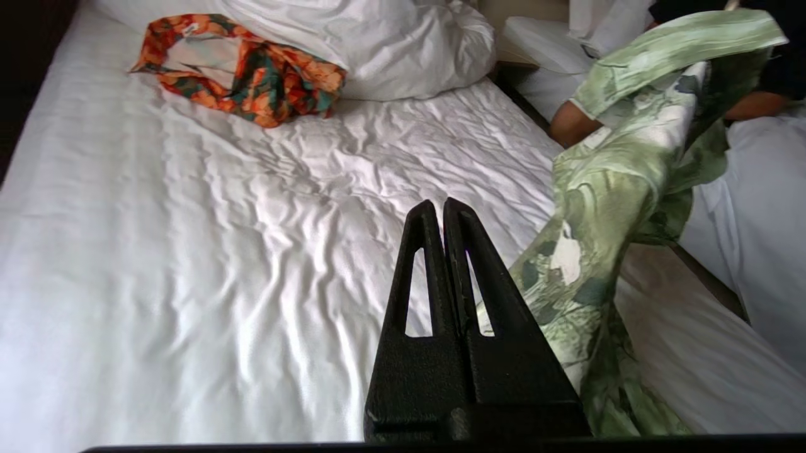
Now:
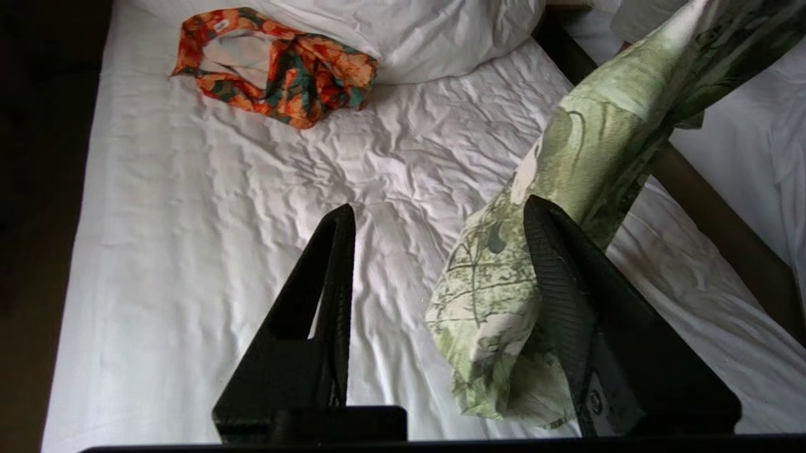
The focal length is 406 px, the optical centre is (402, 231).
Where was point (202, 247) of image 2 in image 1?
[146, 222]
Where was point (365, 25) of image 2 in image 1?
[335, 38]
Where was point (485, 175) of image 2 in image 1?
[452, 178]
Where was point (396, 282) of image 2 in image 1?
[363, 266]
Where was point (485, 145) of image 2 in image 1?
[451, 154]
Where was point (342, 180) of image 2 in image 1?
[306, 174]
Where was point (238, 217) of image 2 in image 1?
[192, 198]
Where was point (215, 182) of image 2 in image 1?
[169, 165]
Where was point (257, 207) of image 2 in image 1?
[214, 190]
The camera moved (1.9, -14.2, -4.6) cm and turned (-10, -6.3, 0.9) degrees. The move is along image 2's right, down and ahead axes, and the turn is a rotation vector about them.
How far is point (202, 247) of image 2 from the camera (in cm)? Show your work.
Match in image 1: (146, 222)
Lens distortion: small
Corrected for the turn = (146, 222) rotated by (10, 6.3, -0.9) degrees = (200, 156)
Parallax in y = 156 - 247 = -91 px
Pixels from centre = 156 - 231 = -75 px
Depth = (focal length × move down - pixels from centre × move ahead) / parallax = (406 × (-14.2) - (-75) × (-4.6)) / (-91) = (-5765.2 - 345) / (-91) = -6110.2 / (-91) = 67.1 cm
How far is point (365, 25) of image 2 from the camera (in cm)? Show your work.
Match in image 1: (335, 38)
Lens distortion: small
Corrected for the turn = (335, 38) rotated by (10, 6.3, -0.9) degrees = (372, -54)
Parallax in y = -54 - 25 = -79 px
Pixels from centre = -54 - 231 = -285 px
Depth = (focal length × move down - pixels from centre × move ahead) / parallax = (406 × (-14.2) - (-285) × (-4.6)) / (-79) = (-5765.2 - 1311) / (-79) = -7076.2 / (-79) = 89.6 cm
